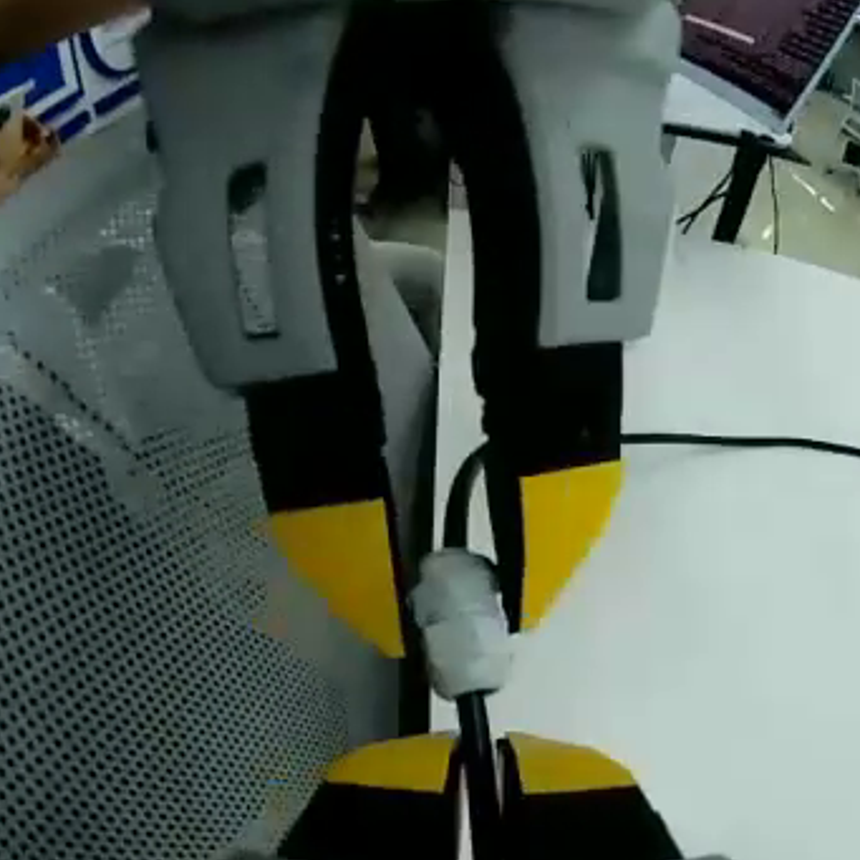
the gland maximum length - 1.1 in
the gland grip opening - 0.6 in
